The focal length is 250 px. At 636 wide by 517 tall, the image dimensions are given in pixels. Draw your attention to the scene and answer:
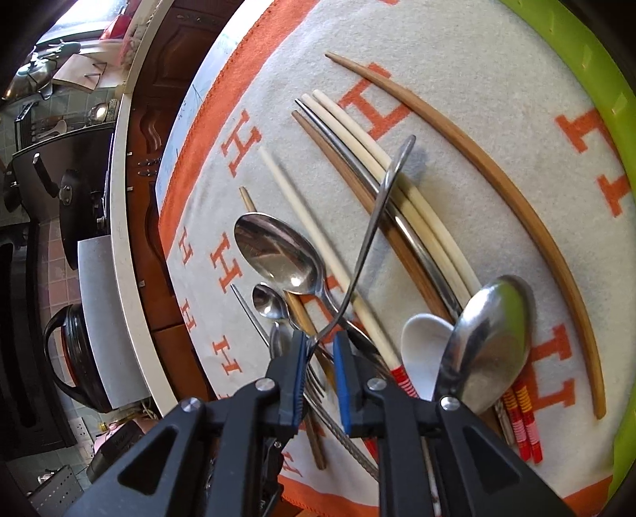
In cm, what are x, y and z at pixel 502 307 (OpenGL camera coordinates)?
(6.3, -1.1, -6.6)

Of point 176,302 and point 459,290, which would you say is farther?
point 176,302

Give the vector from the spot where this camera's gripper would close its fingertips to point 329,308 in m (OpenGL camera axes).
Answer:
(0.005, 0.018, -0.003)

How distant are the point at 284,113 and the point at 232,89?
94mm

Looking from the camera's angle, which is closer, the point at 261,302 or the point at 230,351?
the point at 261,302

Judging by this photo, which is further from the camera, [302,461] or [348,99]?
[302,461]

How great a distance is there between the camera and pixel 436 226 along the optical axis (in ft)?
0.29

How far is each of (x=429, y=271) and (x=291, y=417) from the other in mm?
76

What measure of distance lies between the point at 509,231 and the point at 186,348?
1.552 feet

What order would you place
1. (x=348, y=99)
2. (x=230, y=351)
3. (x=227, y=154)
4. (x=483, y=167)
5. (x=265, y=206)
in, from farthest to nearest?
(x=230, y=351), (x=227, y=154), (x=265, y=206), (x=348, y=99), (x=483, y=167)

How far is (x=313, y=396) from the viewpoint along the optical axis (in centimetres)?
16.1

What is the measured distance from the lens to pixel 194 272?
27.2cm

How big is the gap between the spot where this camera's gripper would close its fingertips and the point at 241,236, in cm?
7.7

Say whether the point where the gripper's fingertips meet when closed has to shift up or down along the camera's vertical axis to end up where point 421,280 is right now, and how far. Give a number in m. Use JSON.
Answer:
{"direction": "up", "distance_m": 0.034}

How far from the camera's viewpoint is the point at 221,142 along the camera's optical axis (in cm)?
18.6

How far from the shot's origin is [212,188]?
0.679 ft

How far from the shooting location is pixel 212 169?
8.03 inches

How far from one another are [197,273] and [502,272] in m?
0.29

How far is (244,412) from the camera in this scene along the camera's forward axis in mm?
66

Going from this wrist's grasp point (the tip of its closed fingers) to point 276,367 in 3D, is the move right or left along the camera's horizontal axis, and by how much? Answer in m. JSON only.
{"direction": "left", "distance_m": 0.019}

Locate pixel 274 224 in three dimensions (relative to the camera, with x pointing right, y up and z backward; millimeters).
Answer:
(-24, 27, -129)

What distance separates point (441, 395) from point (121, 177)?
641 millimetres

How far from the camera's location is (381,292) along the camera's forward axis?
0.374 ft

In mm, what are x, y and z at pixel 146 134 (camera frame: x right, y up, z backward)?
(-498, 406, -485)

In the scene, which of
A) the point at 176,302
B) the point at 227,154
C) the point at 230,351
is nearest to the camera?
the point at 227,154

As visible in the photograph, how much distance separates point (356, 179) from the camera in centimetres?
10.8

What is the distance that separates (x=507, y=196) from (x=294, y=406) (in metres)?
0.11
